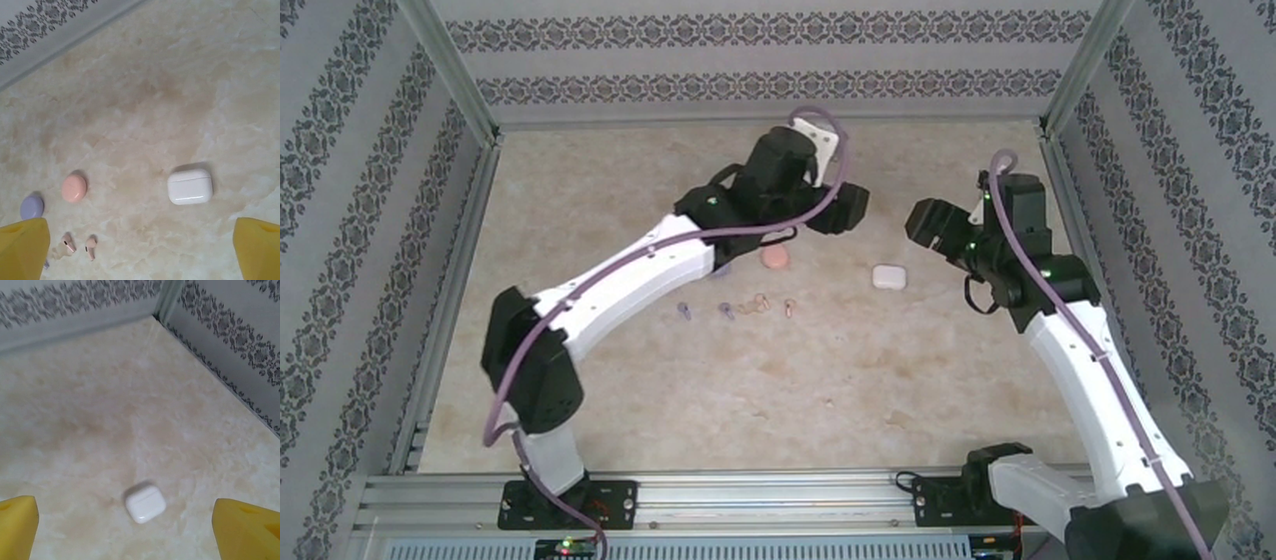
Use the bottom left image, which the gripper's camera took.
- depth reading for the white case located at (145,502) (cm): 34
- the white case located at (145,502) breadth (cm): 6
